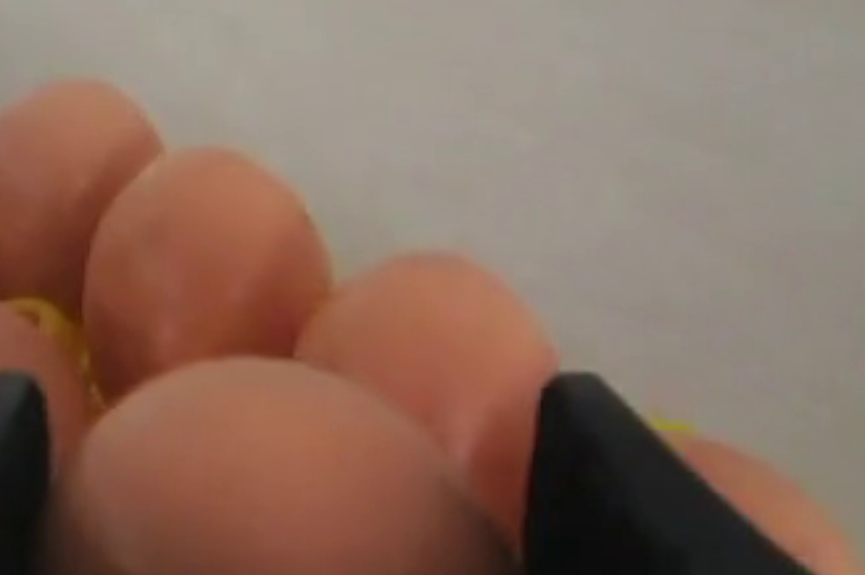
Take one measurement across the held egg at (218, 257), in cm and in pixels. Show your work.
True size ≈ 3.9 cm
Endpoints: (84, 287), (318, 235)
Size in the image = √((318 - 84)² + (287 - 235)²) = 240 px
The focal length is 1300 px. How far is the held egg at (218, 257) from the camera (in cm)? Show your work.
Distance = focal length × true size / size in the image = 1300 × 3.9 / 240 = 21.1 cm
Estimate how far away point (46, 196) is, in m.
0.228
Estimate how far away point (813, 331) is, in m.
0.262
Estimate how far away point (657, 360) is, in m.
0.262
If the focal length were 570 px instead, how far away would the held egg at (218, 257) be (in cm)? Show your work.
Distance = focal length × true size / size in the image = 570 × 3.9 / 240 = 9.3 cm
